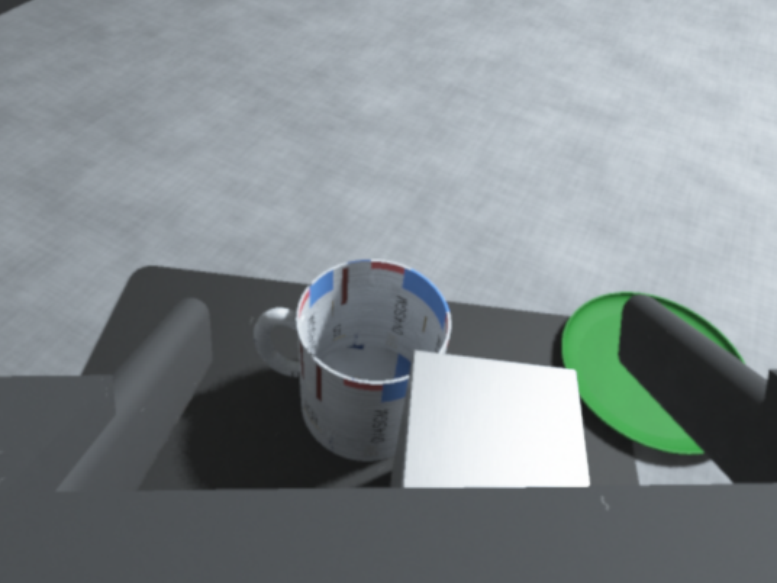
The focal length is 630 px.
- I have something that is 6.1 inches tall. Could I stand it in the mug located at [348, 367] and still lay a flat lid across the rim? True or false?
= False.
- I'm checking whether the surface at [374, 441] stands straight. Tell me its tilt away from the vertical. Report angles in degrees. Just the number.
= 0
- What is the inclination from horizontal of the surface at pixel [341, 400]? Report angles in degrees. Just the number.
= 90
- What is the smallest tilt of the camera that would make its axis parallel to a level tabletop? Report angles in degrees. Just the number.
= 50
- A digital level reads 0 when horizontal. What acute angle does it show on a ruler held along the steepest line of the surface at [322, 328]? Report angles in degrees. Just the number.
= 90
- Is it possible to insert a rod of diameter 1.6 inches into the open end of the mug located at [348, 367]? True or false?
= True.
